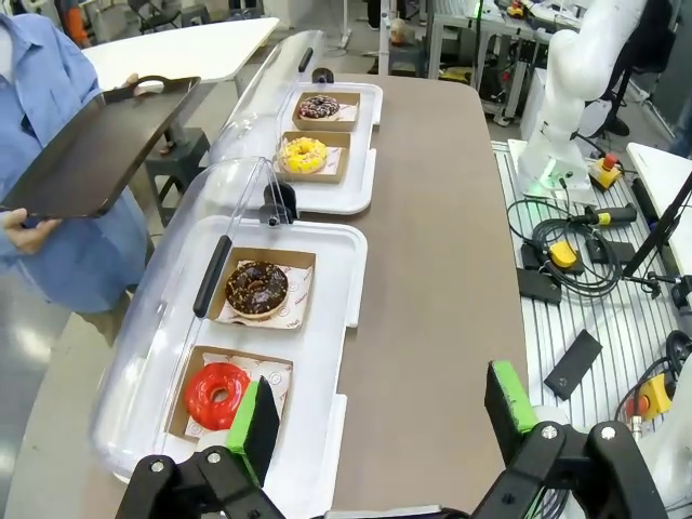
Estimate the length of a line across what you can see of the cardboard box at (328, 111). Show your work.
Actual size ≈ 14.8 cm
Opposite edges: (293, 111), (358, 111)
Apparent size = 358 − 293 = 65 px
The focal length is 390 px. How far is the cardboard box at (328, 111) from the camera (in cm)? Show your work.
Distance from the camera = focal length × actual size ÷ apparent size = 390 × 14.8 ÷ 65 = 88.8 cm
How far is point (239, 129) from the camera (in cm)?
56.5
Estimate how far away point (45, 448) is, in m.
1.180
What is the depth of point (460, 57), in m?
2.626
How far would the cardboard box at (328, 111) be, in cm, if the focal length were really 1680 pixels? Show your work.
Distance from the camera = focal length × actual size ÷ apparent size = 1680 × 14.8 ÷ 65 = 382.5 cm
